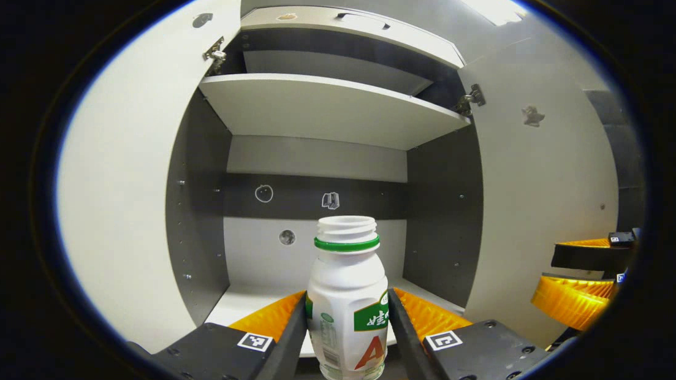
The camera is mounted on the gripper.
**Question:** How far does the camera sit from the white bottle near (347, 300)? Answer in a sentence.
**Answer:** The depth is 93 millimeters.

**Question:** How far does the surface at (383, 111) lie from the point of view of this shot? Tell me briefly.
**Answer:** Estimated at 339 millimeters.

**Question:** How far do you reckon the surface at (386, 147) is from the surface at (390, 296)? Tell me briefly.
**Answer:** 498 millimeters or so.

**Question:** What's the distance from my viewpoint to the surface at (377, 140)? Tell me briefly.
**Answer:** Around 495 millimeters.

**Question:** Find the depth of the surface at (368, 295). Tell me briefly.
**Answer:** About 95 millimeters.

